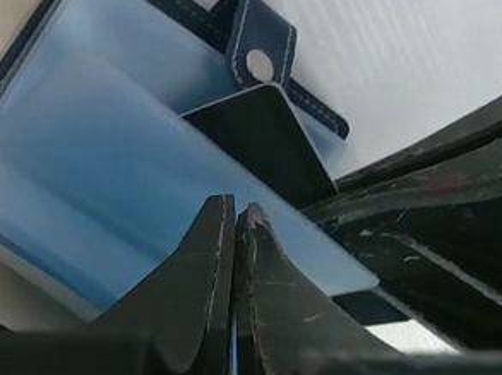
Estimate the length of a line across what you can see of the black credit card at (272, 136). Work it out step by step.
Physical size ≈ 3.6 cm
Opposite edges: (225, 98), (335, 186)
Size in pixels = √((335 - 225)² + (186 - 98)²) = 141 px
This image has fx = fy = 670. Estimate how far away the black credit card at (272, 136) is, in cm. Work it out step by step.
Depth = focal length · physical size / size in pixels = 670 · 3.6 / 141 = 17.1 cm
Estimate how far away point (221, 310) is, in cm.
8.7
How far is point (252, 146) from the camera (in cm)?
17.2
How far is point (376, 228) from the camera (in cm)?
16.4
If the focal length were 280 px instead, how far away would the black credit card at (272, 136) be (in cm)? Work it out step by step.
Depth = focal length · physical size / size in pixels = 280 · 3.6 / 141 = 7.1 cm
